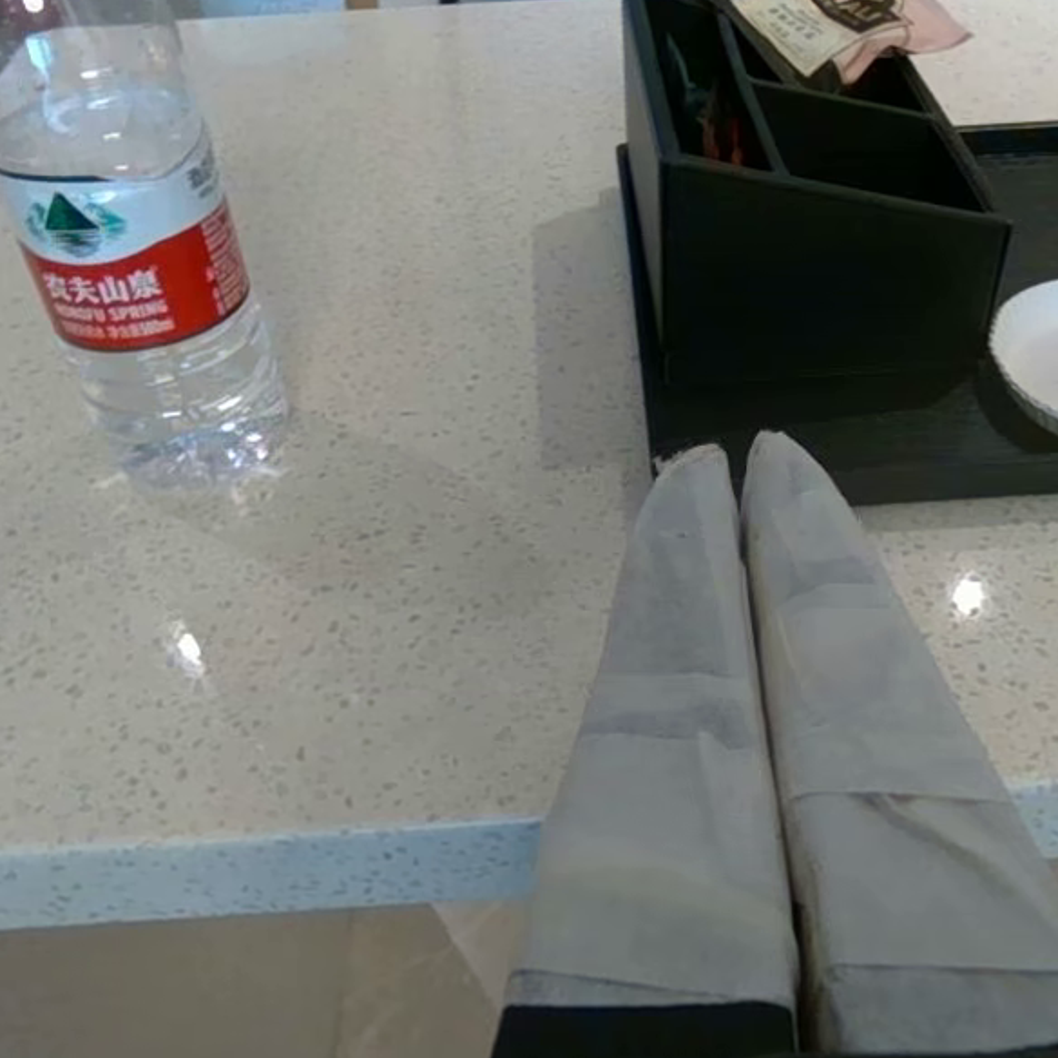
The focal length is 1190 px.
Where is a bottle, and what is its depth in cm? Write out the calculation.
Location: (51, 6)
Edge pixels: (6, 209), (211, 143)
Span in pixels = sqrt((211 - 6)^2 + (209 - 143)^2) = 215 px
Real span: about 6.0 cm
Distance = focal length * real span / span in pixels = 1190 * 6.0 / 215 = 33.2 cm
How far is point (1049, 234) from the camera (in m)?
0.508
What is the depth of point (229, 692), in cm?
34.6
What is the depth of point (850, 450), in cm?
40.8
